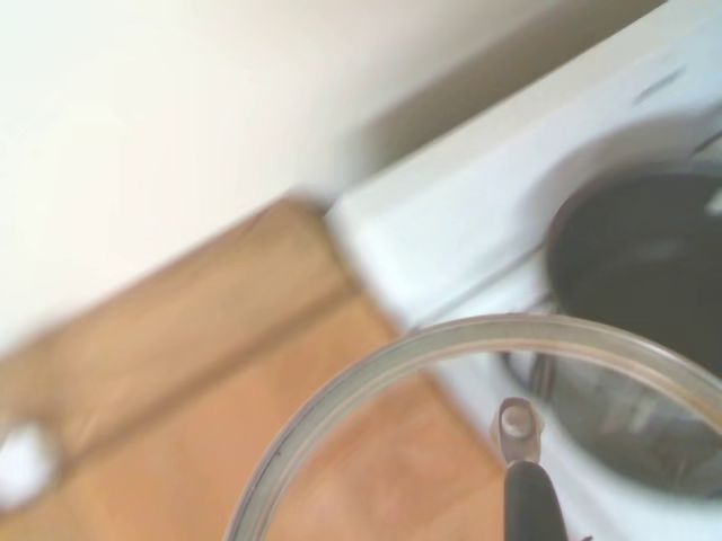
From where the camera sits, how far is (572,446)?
16.84 inches

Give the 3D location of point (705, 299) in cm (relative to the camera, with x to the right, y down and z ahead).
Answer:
(23.4, 1.7, 47.6)

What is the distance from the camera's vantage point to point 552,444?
0.431 metres

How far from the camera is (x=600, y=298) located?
0.489 meters

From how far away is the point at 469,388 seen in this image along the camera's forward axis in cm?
45.3

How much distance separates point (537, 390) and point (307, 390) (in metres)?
0.157

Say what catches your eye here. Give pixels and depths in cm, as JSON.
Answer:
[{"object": "pot", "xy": [643, 283], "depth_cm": 49.0}]

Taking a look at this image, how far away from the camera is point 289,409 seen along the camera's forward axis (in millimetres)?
469

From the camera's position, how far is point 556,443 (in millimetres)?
431

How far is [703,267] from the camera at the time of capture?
0.487m

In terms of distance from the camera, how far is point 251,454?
45.7 centimetres

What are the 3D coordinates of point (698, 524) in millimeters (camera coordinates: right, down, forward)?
(190, 145, 395)
